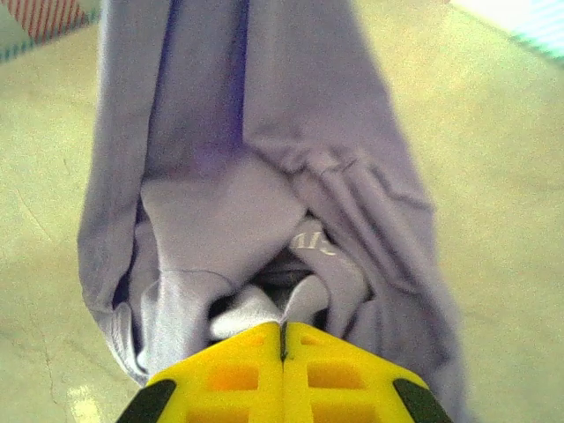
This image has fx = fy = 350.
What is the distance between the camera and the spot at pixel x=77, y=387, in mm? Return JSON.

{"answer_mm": 256}

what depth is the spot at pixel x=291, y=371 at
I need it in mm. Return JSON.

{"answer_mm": 67}

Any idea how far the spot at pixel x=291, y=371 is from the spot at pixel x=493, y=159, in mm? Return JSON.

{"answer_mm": 321}

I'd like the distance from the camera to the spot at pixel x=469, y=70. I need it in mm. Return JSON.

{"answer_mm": 365}

